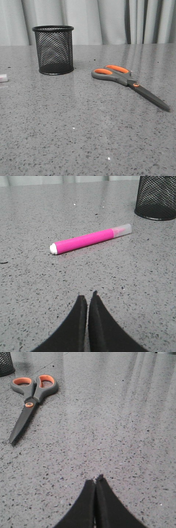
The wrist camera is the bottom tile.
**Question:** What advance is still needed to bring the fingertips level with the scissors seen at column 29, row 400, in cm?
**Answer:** approx. 18.7cm

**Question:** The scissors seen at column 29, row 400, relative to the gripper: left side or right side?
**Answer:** left

